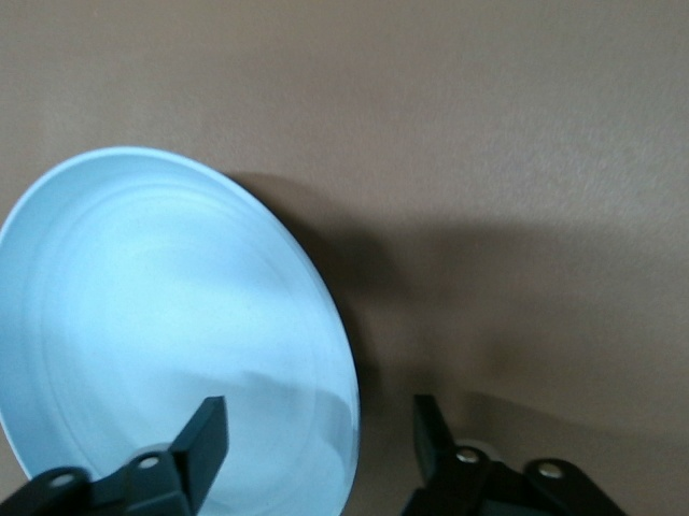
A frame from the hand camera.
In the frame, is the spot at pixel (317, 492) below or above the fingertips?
Below
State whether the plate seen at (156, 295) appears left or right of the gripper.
Left
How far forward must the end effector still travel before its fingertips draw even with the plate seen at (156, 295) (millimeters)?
Around 42 mm
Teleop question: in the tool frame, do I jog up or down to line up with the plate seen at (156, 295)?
Up
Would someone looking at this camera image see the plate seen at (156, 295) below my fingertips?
No
